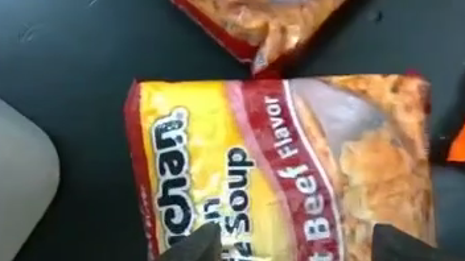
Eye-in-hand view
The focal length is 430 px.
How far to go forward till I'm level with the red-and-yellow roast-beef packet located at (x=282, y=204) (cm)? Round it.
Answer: 2 centimeters
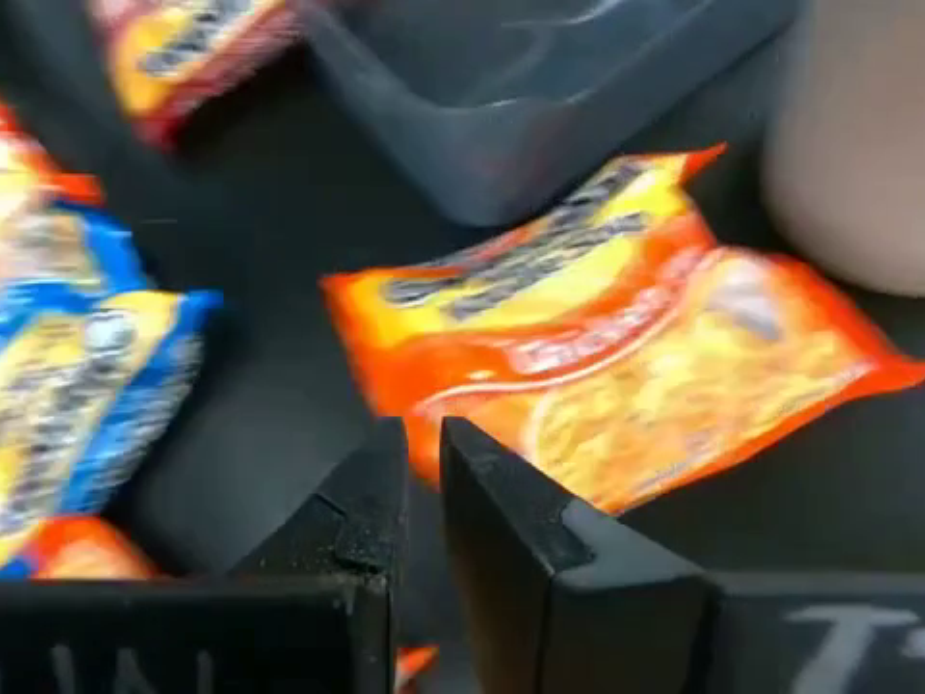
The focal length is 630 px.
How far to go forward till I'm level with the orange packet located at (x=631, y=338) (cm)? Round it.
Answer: 7 centimeters
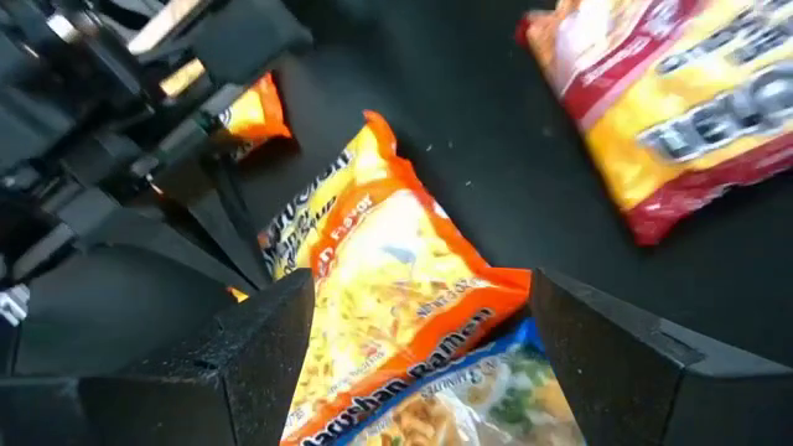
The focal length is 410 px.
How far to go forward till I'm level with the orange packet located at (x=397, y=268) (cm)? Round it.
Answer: 4 centimeters
